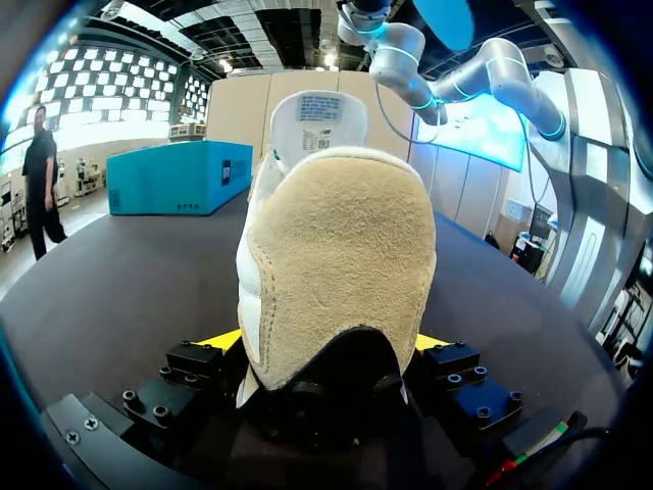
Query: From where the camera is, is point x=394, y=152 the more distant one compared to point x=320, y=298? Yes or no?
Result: yes
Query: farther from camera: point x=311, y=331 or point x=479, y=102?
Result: point x=479, y=102
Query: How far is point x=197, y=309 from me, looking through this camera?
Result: 15.0 centimetres
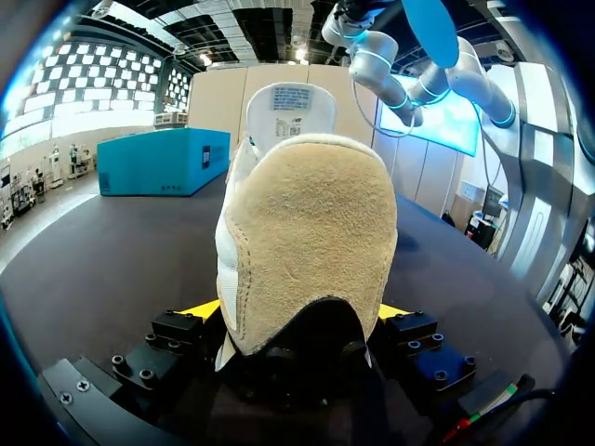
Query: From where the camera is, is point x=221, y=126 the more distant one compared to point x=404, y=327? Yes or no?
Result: yes
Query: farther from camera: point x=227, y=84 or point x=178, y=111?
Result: point x=178, y=111
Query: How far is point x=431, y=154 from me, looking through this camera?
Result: 196.9 centimetres
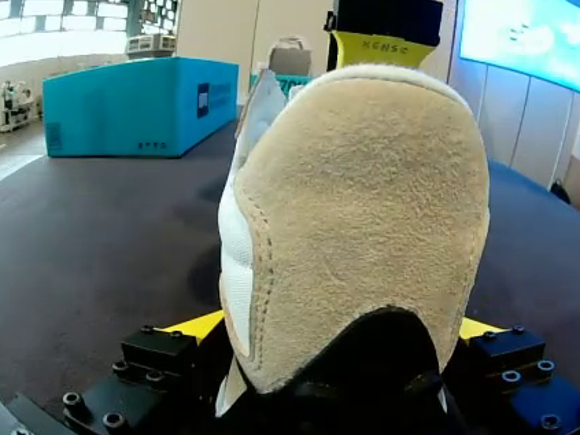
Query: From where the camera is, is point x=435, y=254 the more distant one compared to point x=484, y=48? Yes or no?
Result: no
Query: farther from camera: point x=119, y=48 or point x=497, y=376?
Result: point x=119, y=48
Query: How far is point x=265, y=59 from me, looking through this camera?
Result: 215.3 centimetres
